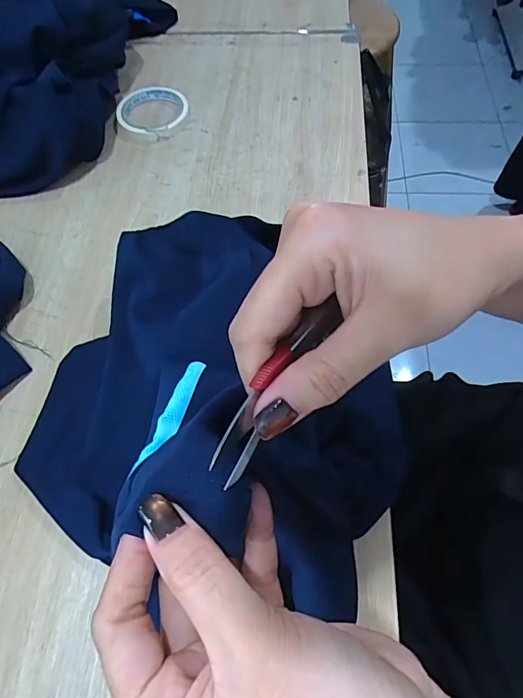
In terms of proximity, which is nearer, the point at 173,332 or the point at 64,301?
the point at 173,332

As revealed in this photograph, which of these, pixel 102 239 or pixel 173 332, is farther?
pixel 102 239

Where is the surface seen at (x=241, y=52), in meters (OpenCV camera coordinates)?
(-0.029, -0.430, 0.644)

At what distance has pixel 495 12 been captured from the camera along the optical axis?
1853 mm

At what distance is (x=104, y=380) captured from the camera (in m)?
0.379

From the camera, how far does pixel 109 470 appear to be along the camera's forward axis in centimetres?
35.3

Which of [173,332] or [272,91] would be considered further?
[272,91]

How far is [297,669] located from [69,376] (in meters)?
0.341

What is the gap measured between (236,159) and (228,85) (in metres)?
0.146

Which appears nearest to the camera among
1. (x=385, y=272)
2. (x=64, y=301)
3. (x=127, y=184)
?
(x=385, y=272)

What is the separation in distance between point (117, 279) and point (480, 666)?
1.333ft

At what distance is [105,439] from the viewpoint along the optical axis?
361mm

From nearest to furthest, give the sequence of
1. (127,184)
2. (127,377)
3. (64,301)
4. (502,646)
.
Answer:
(502,646) < (127,377) < (64,301) < (127,184)

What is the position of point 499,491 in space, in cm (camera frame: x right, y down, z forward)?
(16.9, 10.1, 31.6)

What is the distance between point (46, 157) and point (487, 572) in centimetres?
58.2

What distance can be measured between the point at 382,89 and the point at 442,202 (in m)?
0.912

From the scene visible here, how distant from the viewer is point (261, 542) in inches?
6.84

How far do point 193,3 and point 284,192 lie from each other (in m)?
0.609

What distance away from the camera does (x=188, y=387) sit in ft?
1.006

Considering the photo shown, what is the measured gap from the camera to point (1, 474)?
37.3 cm

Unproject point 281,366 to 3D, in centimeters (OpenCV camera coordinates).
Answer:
(0.7, 0.7, 16.4)

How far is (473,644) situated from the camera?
0.310 m

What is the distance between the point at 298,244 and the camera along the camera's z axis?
15.4 cm
